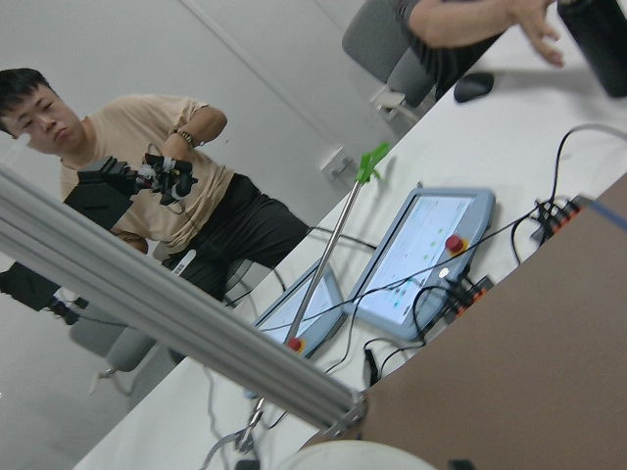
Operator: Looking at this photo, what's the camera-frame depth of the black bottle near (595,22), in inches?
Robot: 25.3in or so.
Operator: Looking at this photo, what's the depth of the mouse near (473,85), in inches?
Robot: 40.7in or so.
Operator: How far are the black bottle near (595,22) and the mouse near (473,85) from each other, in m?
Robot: That's roughly 0.394m.
